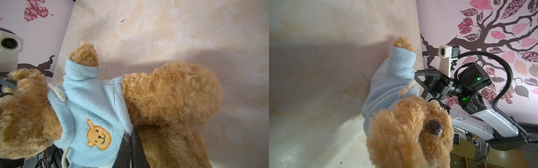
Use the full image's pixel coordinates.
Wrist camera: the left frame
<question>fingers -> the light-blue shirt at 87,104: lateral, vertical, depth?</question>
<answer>The gripper-frame move from the fingertips to the light-blue shirt at 87,104 is 0.048 meters to the left, 0.016 meters up and 0.022 meters forward.</answer>
